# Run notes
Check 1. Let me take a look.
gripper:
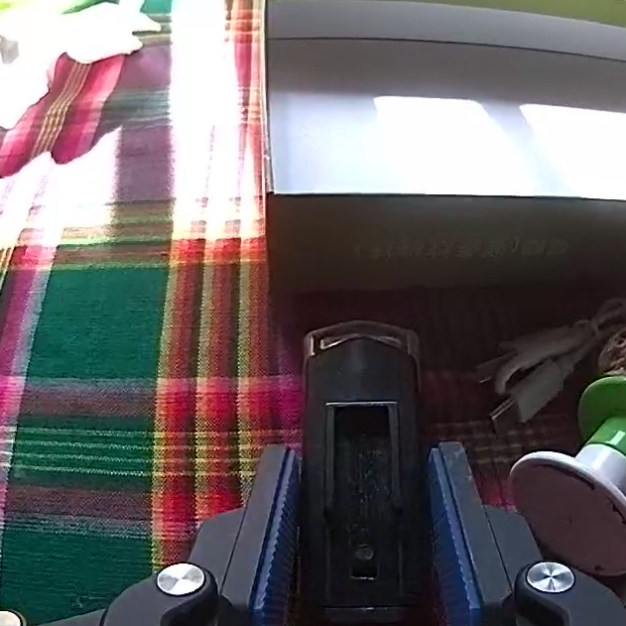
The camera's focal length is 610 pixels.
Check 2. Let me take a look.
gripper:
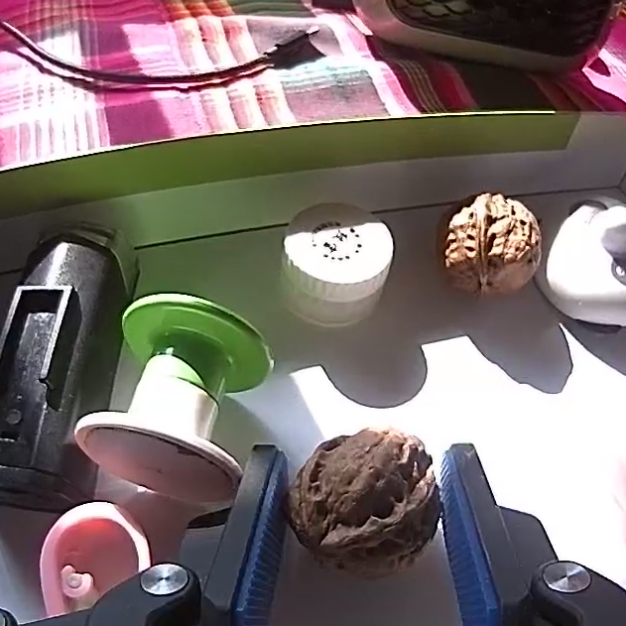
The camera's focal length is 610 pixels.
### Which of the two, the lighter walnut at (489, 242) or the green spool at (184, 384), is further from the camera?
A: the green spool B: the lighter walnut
B

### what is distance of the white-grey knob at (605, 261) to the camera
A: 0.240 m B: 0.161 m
B

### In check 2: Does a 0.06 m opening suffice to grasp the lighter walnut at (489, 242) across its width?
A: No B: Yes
B

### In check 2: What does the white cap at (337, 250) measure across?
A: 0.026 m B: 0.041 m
A

